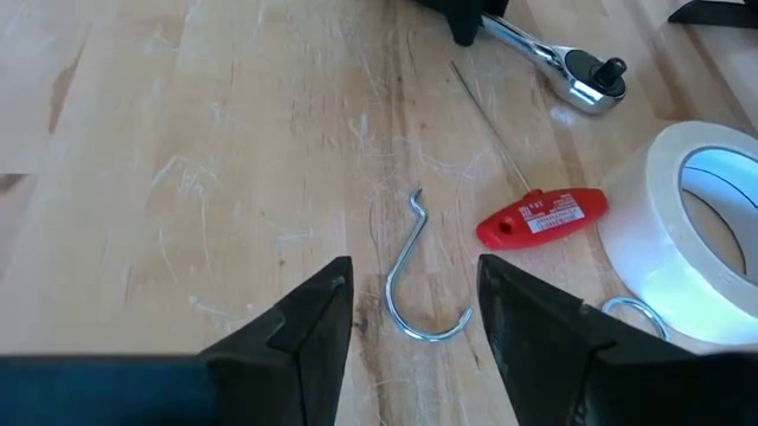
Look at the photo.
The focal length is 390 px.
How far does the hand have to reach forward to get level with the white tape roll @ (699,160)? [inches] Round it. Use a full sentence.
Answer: Depth-wise, along the approach, the white tape roll @ (699,160) lies in front of the fingers by 5 in.
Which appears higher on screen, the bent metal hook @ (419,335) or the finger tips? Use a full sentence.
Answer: In the photo, the finger tips appear higher than the bent metal hook @ (419,335).
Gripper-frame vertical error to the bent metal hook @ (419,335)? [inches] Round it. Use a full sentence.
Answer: The up/down offset of the bent metal hook @ (419,335) from the tool axis, in gripper coordinates, is 2 in down.
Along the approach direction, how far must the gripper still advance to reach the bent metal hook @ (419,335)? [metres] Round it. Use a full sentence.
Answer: The axial distance from the jaws to the bent metal hook @ (419,335) is 0.04 m.
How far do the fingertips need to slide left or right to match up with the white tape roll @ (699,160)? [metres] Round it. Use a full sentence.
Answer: Seen from the wrist camera, the white tape roll @ (699,160) is offset from the fingertips by 0.17 m to the right.
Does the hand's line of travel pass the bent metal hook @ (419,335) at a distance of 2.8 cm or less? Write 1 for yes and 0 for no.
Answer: 0
